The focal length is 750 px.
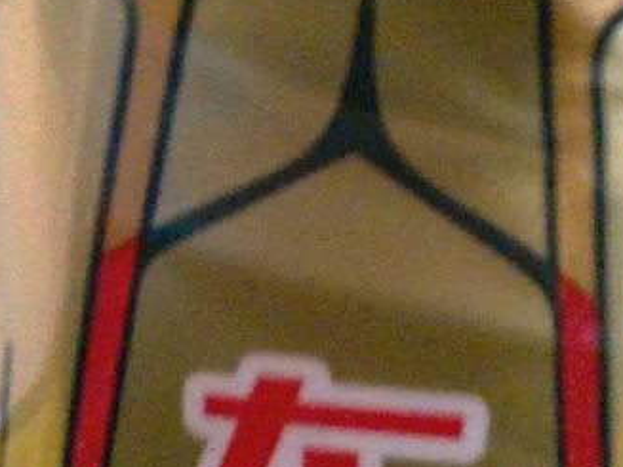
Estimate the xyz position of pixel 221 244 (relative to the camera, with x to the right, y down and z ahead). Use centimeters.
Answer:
(-0.7, 0.1, 5.6)

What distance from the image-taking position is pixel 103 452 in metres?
0.060

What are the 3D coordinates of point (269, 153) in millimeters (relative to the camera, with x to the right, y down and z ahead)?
(-3, -6, 55)

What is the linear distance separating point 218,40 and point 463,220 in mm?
22

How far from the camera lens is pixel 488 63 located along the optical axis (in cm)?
5.3

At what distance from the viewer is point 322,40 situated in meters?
0.053

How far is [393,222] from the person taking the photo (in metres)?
0.056

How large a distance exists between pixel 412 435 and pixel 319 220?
18 mm

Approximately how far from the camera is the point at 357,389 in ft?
0.188

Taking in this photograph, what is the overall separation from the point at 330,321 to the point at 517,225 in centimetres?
1.6

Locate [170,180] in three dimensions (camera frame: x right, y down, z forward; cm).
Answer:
(-1.0, -0.4, 5.6)

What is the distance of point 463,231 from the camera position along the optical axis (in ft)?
0.182

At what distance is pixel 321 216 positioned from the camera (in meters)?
0.056

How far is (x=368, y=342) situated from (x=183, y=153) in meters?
0.020

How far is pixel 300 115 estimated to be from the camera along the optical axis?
54 millimetres

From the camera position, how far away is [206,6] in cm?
5.3

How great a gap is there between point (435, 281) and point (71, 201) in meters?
0.028
